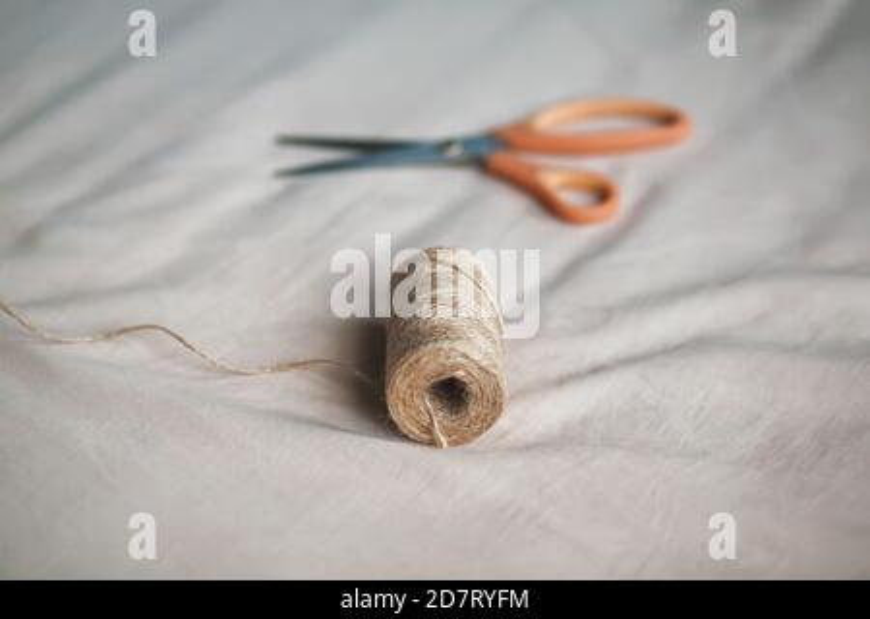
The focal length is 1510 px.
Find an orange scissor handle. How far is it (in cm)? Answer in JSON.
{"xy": [596, 140], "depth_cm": 76.8}
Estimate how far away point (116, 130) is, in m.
0.79
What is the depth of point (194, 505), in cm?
60.3
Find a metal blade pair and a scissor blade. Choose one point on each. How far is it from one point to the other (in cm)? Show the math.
Metal blade pair: pixel (389, 151), depth ~ 76.5 cm
Scissor blade: pixel (376, 161), depth ~ 76.0 cm
Difference in the image plane ~ 0.9 cm
Depth difference = 76.5 - 76.0 = 0.5 cm
Straight-line distance = sqrt(difference in the image plane**2 + depth difference**2) = sqrt(0.9**2 + 0.5**2) = 1.0 cm
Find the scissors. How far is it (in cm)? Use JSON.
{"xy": [528, 142], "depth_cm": 77.0}
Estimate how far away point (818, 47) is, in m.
0.83
